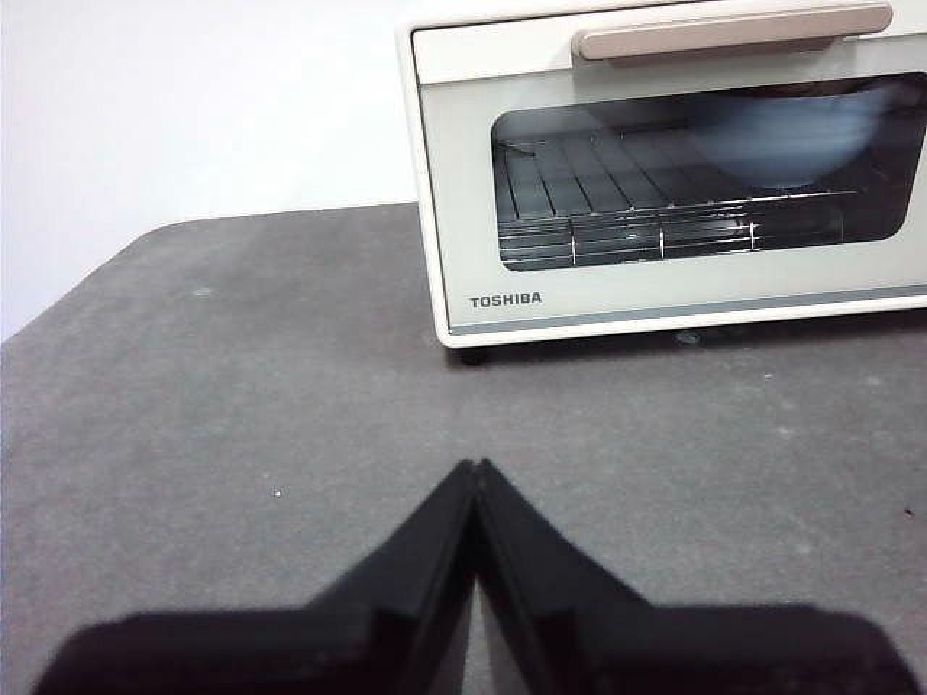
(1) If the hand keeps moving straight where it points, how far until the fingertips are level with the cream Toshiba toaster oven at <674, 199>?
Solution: Around 25.6 centimeters
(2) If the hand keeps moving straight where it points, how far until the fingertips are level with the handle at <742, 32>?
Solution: Around 21.9 centimeters
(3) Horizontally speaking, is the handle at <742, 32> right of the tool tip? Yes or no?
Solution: Yes
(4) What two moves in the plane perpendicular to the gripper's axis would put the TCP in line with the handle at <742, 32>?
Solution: Right: 11.8 centimeters; up: 10.0 centimeters
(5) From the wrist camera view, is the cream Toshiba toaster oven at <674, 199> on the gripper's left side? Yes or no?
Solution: No
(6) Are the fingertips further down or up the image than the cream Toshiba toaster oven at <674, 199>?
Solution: Down
